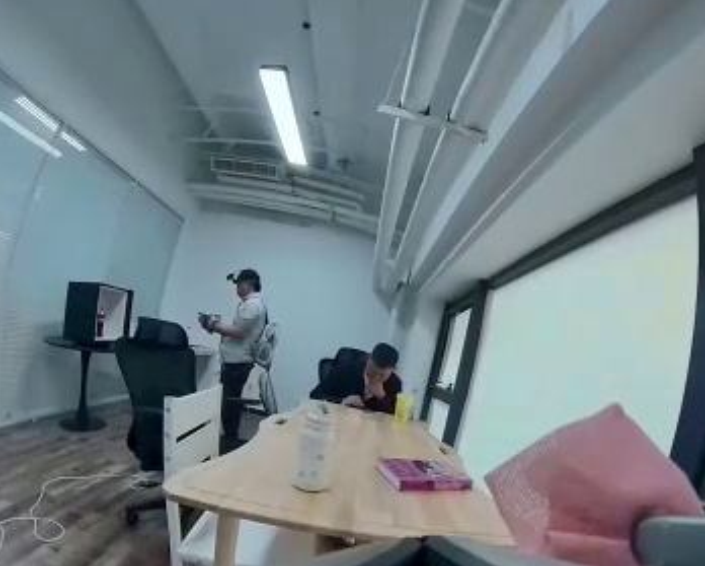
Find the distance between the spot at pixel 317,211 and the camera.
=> About 414.0 centimeters from the camera.
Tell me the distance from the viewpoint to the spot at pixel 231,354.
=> Roughly 252.8 centimeters from the viewpoint.
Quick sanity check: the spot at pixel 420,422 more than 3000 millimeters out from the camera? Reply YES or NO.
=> NO.
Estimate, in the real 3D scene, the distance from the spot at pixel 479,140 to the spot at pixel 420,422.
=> Best guess: 143.7 centimeters.
